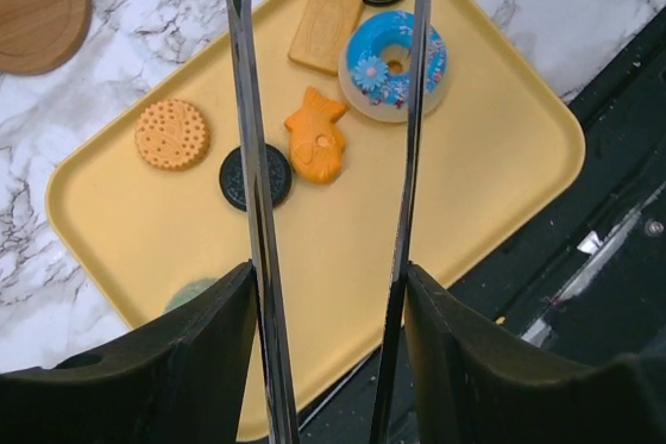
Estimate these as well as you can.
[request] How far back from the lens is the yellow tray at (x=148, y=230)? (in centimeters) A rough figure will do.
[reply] approx. 31 cm
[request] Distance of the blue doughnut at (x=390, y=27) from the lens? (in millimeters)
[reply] approx. 286 mm
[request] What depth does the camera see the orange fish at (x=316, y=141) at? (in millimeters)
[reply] approx. 297 mm
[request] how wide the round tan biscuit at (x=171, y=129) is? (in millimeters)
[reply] approx. 47 mm
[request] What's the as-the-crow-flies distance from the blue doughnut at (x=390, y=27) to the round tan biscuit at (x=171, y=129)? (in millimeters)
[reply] approx. 154 mm
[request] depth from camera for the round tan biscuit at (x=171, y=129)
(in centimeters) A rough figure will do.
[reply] approx. 30 cm
